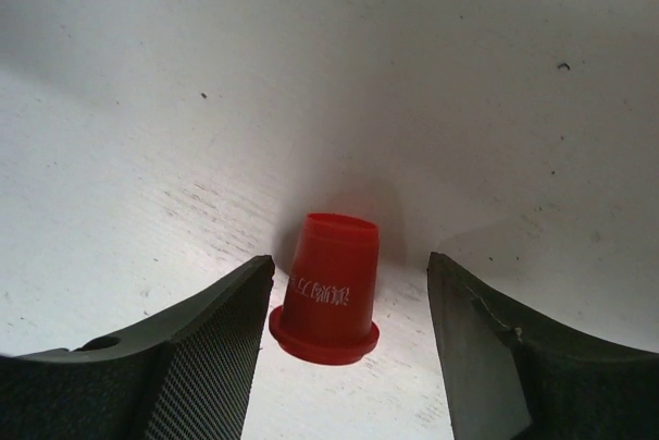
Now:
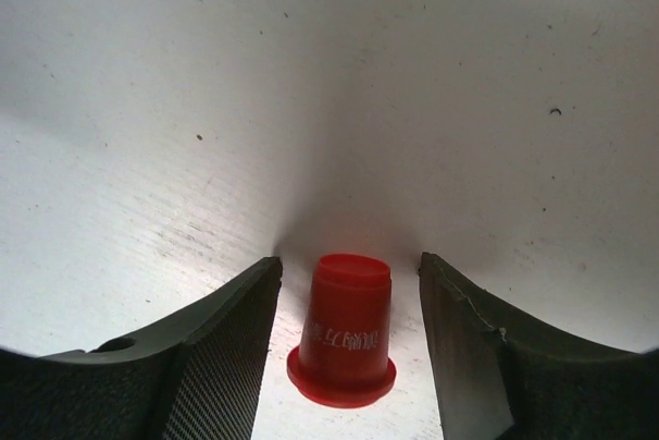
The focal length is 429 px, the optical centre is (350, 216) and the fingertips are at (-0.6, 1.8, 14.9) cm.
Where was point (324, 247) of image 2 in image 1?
[325, 210]
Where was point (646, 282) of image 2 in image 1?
out of view
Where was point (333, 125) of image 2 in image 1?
[334, 84]
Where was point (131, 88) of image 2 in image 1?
[140, 47]
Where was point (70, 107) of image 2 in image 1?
[85, 66]
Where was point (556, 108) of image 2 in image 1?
[564, 63]
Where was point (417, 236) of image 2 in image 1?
[417, 202]
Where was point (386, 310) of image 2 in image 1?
[373, 269]
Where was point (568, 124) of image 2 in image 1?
[577, 80]
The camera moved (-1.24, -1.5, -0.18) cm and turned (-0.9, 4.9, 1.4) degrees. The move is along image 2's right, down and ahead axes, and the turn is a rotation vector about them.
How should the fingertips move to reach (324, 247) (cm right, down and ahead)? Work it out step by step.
Match in image 1: (325, 210)
Lens distortion: small
Corrected for the turn = (325, 210) rotated by (0.9, -4.9, -1.4) degrees = (288, 204)
Disparity in y = 204 - 247 = -43 px
Pixels from centre = 204 - 216 = -12 px
Depth = (focal length · move down - pixels from centre · move ahead) / disparity = (429 · (-1.5) - (-12) · (-0.18)) / (-43) = (-643.5 - 2.16) / (-43) = -645.66 / (-43) = 15.0 cm
Right of the camera = (x - centre x) · depth / focal length = (324 - 350) · 15.0 / 429 = -0.9 cm
Down from the camera = (y - centre y) · depth / focal length = (247 - 216) · 15.0 / 429 = 1.1 cm
From the fingertips = (right, down, depth) - fingertips = (-0.9, 1.1, 15.0) - (-0.6, 1.8, 14.9) = (-0.3, -0.7, 0.1) cm
Between the fingers? maybe
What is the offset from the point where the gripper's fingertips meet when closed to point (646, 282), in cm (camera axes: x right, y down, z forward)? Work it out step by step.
Match in image 1: out of view, so can't triangulate
Depth ≈ 15.0 cm
Right of the camera ≈ 10.5 cm
Down from the camera ≈ 2.3 cm
From the fingertips = (right, down, depth) - fingertips = (10.5, 2.3, 15.0) - (-0.6, 1.8, 14.9) = (11.1, 0.5, 0.1) cm
Between the fingers? no
